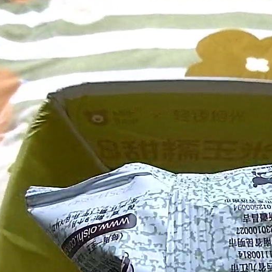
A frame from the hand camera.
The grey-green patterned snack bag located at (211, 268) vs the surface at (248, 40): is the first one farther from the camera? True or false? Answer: False.
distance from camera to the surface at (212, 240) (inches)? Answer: 3.0 inches.
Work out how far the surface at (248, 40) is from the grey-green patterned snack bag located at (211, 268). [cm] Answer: 72.9 centimeters.
